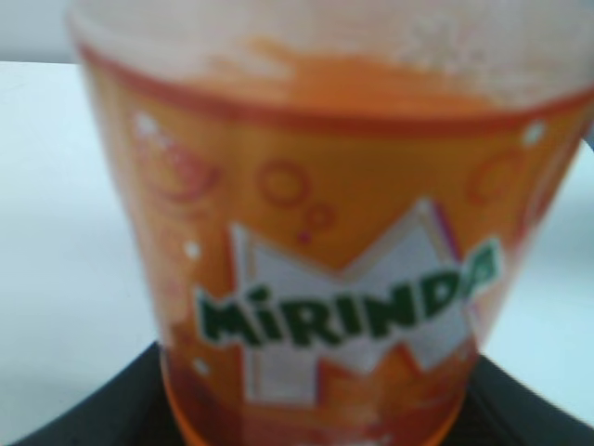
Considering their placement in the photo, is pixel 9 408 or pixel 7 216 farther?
pixel 7 216

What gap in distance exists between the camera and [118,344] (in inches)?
8.07

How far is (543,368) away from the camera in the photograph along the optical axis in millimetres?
212

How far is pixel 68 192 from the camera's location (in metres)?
0.27

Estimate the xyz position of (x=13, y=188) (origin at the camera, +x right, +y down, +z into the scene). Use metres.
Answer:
(-0.165, -0.013, 0.265)

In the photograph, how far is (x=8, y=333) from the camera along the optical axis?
20.5 cm

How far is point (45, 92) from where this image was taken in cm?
32.1

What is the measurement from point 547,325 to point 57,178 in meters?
0.28

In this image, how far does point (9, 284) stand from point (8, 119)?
0.14 meters

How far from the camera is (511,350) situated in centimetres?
21.8

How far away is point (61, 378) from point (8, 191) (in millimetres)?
127

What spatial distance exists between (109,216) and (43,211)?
0.120ft

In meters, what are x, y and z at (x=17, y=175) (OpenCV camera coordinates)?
(-0.167, -0.021, 0.272)

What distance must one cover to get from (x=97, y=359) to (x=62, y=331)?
23 mm

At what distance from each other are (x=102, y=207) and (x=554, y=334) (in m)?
0.25

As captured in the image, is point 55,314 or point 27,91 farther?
point 27,91

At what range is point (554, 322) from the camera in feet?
0.76

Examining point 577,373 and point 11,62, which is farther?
point 11,62

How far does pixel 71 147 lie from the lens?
0.29m

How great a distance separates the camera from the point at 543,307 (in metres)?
0.24

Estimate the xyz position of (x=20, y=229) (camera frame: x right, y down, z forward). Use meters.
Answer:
(-0.149, 0.010, 0.245)
